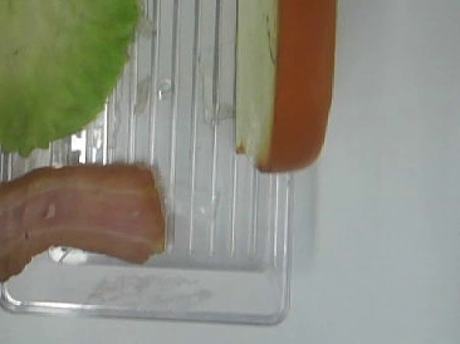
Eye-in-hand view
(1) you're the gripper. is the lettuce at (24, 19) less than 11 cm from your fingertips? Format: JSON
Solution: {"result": false}
